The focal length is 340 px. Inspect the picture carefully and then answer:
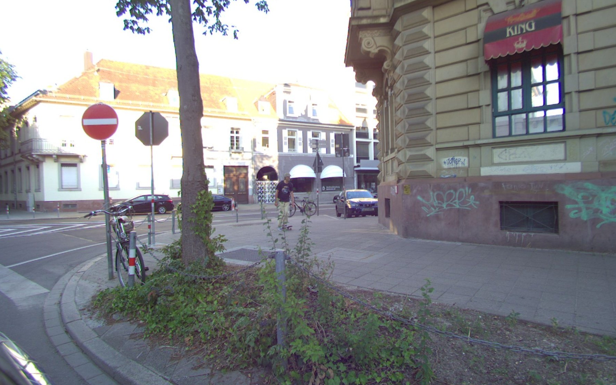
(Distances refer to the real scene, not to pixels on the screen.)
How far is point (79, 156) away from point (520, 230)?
2889 centimetres

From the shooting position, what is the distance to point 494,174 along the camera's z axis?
6734 mm

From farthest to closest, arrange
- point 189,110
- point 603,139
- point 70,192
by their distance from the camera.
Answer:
point 70,192 → point 603,139 → point 189,110

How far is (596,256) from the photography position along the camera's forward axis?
551 cm

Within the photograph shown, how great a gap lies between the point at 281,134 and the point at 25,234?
2485 cm

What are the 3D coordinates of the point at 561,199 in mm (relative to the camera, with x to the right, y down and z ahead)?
(4316, 117, 6008)

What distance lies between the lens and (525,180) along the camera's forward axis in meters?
6.33

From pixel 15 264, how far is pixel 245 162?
2639 centimetres

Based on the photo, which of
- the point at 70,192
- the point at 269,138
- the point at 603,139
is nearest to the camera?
the point at 603,139

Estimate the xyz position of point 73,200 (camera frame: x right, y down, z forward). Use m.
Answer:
(-18.25, 0.62, 26.06)

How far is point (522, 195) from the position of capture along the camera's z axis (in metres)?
6.40

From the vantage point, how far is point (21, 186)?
95.1ft

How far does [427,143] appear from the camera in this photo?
7439mm

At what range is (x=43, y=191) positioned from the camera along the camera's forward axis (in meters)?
25.2

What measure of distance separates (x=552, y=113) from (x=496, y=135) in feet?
3.00

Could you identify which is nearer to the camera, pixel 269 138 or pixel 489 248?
pixel 489 248

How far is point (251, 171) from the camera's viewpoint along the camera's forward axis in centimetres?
3347

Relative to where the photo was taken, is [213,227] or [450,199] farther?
[450,199]

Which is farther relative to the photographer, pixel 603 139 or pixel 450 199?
pixel 450 199

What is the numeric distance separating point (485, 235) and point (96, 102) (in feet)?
23.9

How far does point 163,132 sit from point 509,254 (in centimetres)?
834

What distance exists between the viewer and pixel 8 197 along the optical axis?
106ft

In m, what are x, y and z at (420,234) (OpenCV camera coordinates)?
(2.41, 0.88, 7.49)
